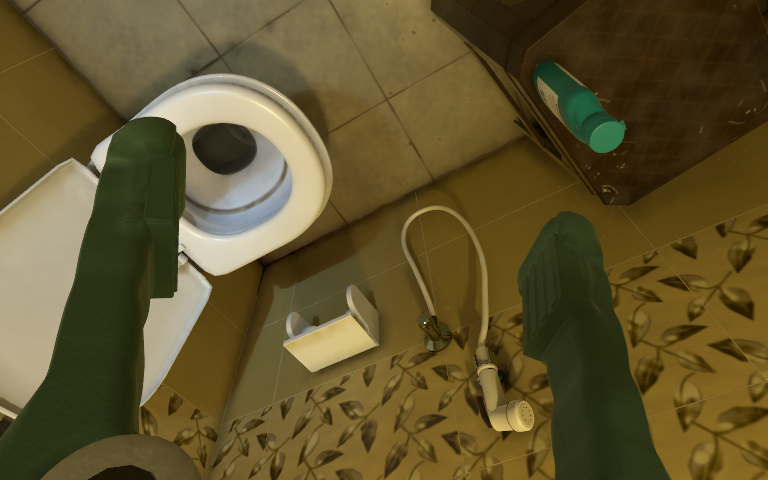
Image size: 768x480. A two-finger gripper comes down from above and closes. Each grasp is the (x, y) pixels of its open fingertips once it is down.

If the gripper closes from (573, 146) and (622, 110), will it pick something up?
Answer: Yes

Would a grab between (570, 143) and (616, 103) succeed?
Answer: Yes

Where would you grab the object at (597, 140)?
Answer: [[569, 137], [618, 107]]

